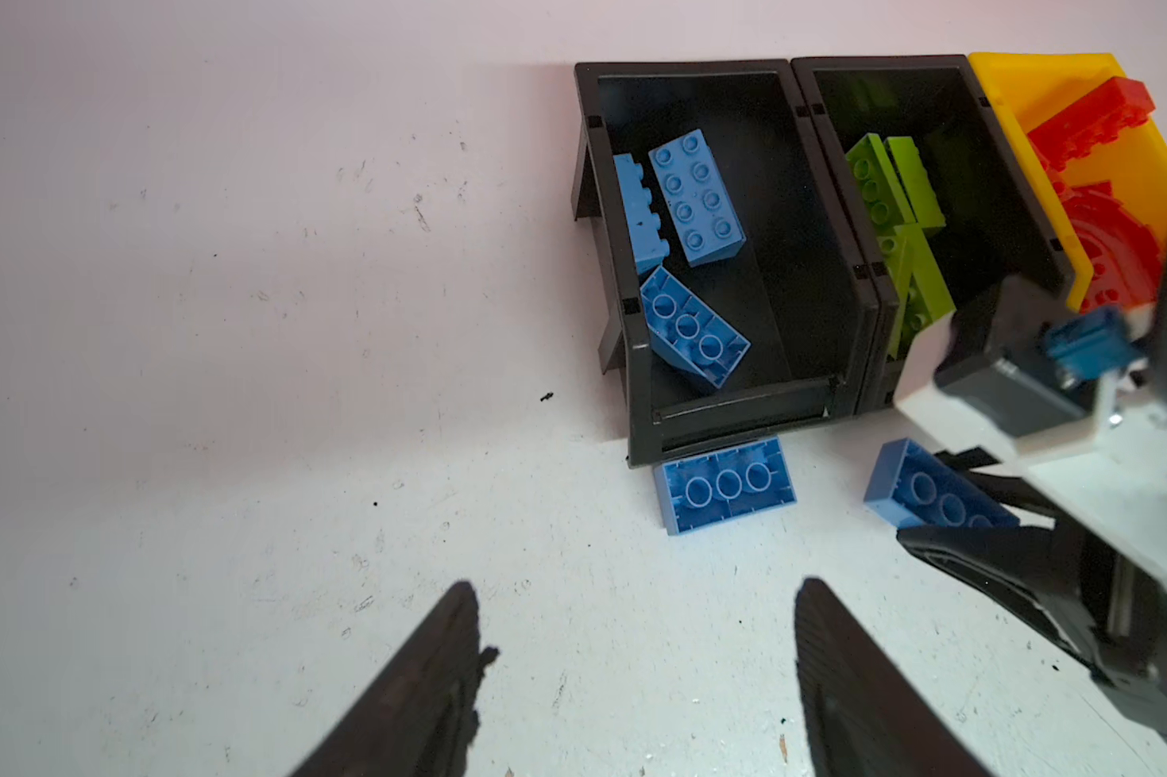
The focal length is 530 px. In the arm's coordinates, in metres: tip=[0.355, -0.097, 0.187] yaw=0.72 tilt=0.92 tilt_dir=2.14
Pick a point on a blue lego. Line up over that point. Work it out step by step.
Blue lego: at (732, 482)
Going straight down, the gripper lands at: (560, 593)
Error right in the image ≈ 0.081 m
Error up in the image ≈ 0.046 m
Image right, in the arm's axes = (cos(yaw), sin(yaw)) = (cos(0.72), sin(0.72)) = (0.752, 0.659)
Image up, in the arm's axes = (-sin(yaw), cos(yaw)) = (-0.659, 0.752)
Move = error right * image right + error up * image up = 0.081 * (0.752, 0.659) + 0.046 * (-0.659, 0.752) = (0.031, 0.088) m
Target = tip + move = (0.355, -0.097) + (0.031, 0.088) = (0.386, -0.009) m
Length of the move = sqrt(0.031^2 + 0.088^2) = 0.093 m
Lined up before the move (within 0.02 m)? 0.093 >= 0.02, so no
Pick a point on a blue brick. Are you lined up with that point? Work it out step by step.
Blue brick: at (710, 237)
Going straight down, the gripper lands at: (560, 593)
Error right in the image ≈ 0.069 m
Error up in the image ≈ 0.163 m
Image right, in the arm's axes = (cos(yaw), sin(yaw)) = (cos(0.72), sin(0.72)) = (0.752, 0.659)
Image up, in the arm's axes = (-sin(yaw), cos(yaw)) = (-0.659, 0.752)
Move = error right * image right + error up * image up = 0.069 * (0.752, 0.659) + 0.163 * (-0.659, 0.752) = (-0.056, 0.168) m
Target = tip + move = (0.355, -0.097) + (-0.056, 0.168) = (0.299, 0.071) m
Length of the move = sqrt((-0.056)^2 + 0.168^2) = 0.177 m
Lined up (within 0.02 m)? 0.177 >= 0.02, so no
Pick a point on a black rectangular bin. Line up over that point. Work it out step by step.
Black rectangular bin: at (795, 294)
Going straight down, the gripper lands at: (560, 593)
Error right in the image ≈ 0.119 m
Error up in the image ≈ 0.138 m
Image right, in the arm's axes = (cos(yaw), sin(yaw)) = (cos(0.72), sin(0.72)) = (0.752, 0.659)
Image up, in the arm's axes = (-sin(yaw), cos(yaw)) = (-0.659, 0.752)
Move = error right * image right + error up * image up = 0.119 * (0.752, 0.659) + 0.138 * (-0.659, 0.752) = (-0.001, 0.182) m
Target = tip + move = (0.355, -0.097) + (-0.001, 0.182) = (0.354, 0.085) m
Length of the move = sqrt((-0.001)^2 + 0.182^2) = 0.182 m
Lined up before the move (within 0.02 m)? 0.182 >= 0.02, so no
